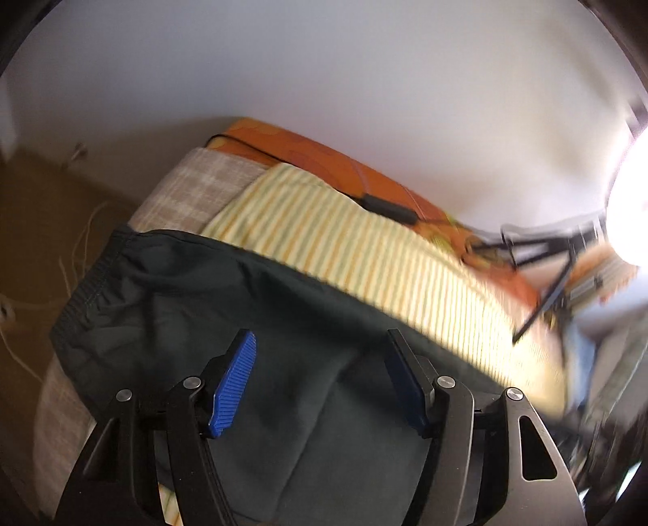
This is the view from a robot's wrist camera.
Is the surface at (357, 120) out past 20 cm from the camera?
Yes
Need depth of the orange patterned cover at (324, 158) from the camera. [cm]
26.4
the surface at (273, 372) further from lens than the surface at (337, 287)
No
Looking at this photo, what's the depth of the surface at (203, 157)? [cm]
20.1
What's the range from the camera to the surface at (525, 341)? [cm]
26.7
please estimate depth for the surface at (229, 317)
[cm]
14.4
